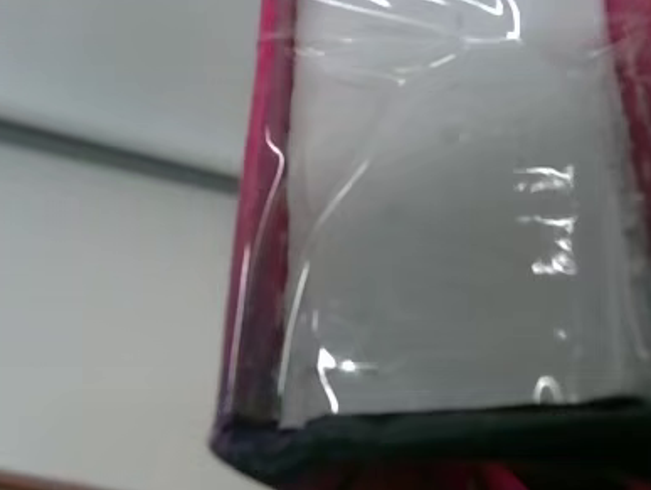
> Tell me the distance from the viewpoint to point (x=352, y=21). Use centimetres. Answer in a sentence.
In camera coordinates, point (x=352, y=21) has a depth of 6.9 centimeters.
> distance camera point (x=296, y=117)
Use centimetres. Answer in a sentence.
Relative to the camera, point (x=296, y=117) sits at a depth of 6.4 centimeters.
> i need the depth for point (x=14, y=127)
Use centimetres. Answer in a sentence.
The estimated depth of point (x=14, y=127) from the camera is 90.8 centimeters.
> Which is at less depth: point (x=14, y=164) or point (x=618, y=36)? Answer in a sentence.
Of point (x=618, y=36) and point (x=14, y=164), the one nearer the lens is point (x=618, y=36).
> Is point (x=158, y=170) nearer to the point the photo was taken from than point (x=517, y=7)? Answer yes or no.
No.
